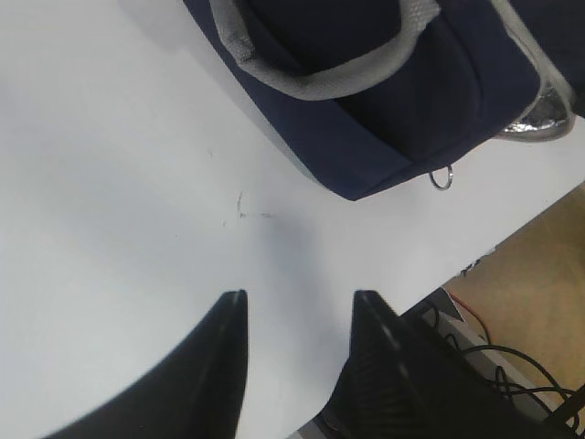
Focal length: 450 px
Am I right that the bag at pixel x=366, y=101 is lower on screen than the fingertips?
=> No.
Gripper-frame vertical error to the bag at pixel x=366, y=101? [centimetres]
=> Shift 3.8 cm up.
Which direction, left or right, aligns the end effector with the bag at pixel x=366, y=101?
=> Right, I think.
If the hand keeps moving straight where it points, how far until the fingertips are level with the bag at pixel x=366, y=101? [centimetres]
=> Roughly 16.7 cm ahead of the tips.
